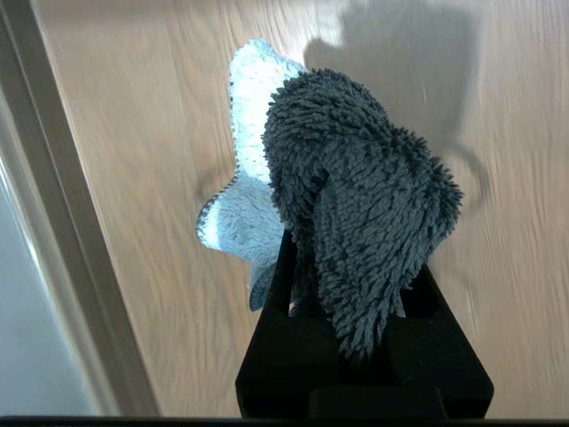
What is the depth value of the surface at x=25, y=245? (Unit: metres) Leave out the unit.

0.39

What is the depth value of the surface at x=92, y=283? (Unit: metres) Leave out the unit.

0.45

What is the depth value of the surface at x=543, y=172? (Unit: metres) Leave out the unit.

0.34

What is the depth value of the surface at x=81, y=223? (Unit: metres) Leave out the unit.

0.43

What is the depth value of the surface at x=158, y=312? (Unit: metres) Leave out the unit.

0.50

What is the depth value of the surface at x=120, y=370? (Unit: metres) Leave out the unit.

0.49

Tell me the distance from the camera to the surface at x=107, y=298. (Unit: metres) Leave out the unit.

0.47

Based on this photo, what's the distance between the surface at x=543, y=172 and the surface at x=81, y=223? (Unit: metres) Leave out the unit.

0.47

